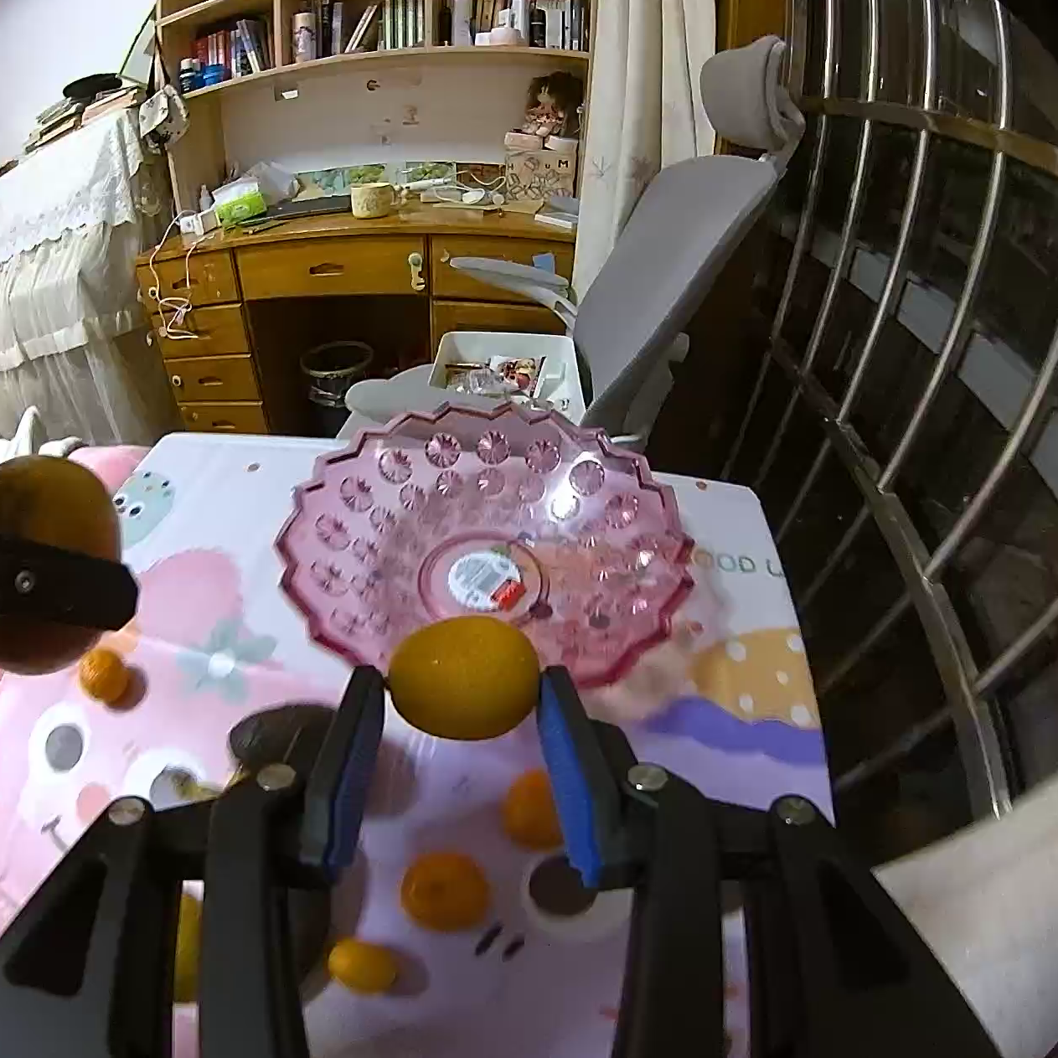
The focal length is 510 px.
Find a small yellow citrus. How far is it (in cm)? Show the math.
Pixel: (464, 678)
Edge pixels: (463, 616), (463, 739)
Apparent size = 739 - 616 = 123 px
Real size ≈ 2.9 cm
Depth = focal length * real size / apparent size = 510 * 2.9 / 123 = 12.0 cm
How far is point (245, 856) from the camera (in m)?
0.055
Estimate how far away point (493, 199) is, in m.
1.107
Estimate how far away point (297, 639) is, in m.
0.348
